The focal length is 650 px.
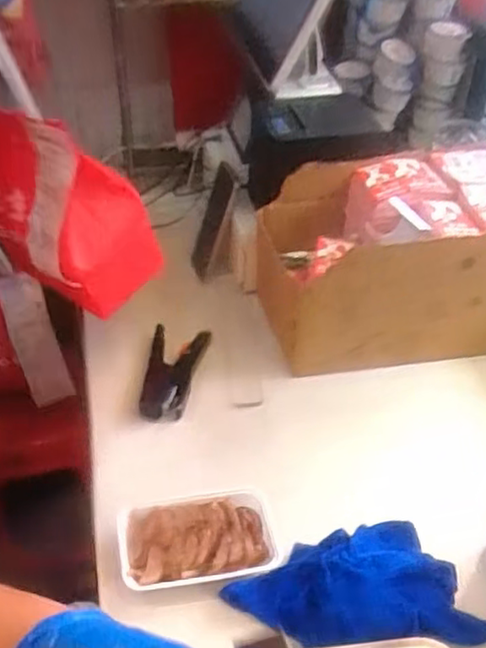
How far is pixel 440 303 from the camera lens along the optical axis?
0.867 metres

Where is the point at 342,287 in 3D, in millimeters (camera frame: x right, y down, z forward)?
(116, -33, 821)

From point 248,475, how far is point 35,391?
62.6 cm

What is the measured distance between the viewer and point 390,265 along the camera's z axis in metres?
0.814

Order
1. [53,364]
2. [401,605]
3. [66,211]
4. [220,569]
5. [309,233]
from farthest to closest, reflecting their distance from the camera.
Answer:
[53,364] → [309,233] → [66,211] → [220,569] → [401,605]

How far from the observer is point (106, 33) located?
1.323 metres

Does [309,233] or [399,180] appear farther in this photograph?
[309,233]

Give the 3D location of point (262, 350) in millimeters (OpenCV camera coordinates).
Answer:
(26, 45, 949)

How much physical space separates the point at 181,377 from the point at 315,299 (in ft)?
0.637

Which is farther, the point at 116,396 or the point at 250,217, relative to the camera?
the point at 250,217

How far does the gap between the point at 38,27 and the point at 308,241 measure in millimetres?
700

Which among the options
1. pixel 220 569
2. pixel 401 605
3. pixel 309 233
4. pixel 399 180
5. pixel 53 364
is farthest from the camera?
pixel 53 364

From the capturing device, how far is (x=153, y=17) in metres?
1.224

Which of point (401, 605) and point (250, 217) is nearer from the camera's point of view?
point (401, 605)

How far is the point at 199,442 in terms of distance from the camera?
82.8cm

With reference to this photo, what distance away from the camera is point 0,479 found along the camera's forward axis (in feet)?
3.950

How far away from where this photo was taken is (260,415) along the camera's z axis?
2.803 feet

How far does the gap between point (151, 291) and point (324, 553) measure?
0.560m

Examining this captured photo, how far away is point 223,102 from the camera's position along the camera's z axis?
4.915 ft

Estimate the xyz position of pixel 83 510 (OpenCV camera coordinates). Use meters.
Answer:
(-0.310, 0.360, 1.210)

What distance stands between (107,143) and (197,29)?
0.362 metres

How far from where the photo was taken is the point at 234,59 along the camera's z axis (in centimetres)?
133.5

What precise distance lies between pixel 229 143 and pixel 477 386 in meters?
0.568
